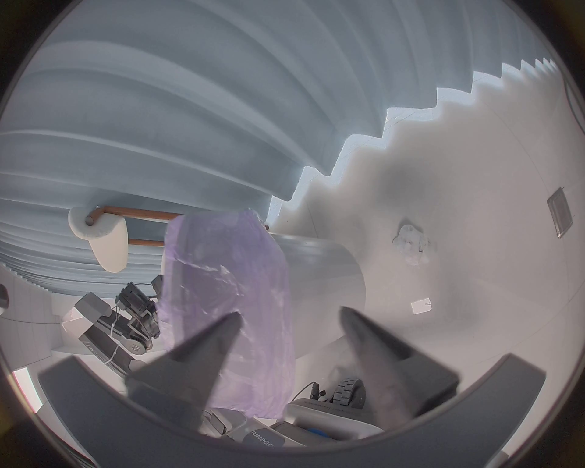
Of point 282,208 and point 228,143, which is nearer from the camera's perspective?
point 228,143

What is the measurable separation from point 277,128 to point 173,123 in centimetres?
26.6

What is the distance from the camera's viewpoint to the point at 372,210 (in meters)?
0.47

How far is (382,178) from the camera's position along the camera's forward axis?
45.5 centimetres

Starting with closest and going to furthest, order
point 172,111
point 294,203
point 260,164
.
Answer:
point 172,111 → point 260,164 → point 294,203

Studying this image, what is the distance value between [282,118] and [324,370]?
34.27 inches

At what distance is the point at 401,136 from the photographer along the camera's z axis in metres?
0.41

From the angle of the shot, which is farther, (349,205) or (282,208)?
(282,208)

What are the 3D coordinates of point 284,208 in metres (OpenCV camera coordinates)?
(-0.032, -0.117, 0.712)

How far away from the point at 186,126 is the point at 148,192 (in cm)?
25.6

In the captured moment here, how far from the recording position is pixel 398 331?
381 mm

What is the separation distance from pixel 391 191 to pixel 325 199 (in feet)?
0.79

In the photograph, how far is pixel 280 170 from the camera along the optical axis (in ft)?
1.89

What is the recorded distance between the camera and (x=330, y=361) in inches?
19.66

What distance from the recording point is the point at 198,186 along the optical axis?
502mm

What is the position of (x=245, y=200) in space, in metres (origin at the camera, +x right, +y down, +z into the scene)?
(-0.206, -0.152, 0.674)

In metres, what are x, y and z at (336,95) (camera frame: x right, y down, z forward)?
(0.120, -0.378, 0.333)

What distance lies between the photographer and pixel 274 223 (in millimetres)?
751

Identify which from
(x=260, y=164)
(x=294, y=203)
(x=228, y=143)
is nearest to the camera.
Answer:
(x=228, y=143)

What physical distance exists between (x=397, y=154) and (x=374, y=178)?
0.11 meters

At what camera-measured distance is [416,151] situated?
0.38 m

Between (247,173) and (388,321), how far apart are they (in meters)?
0.66

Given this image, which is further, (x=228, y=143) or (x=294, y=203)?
(x=294, y=203)
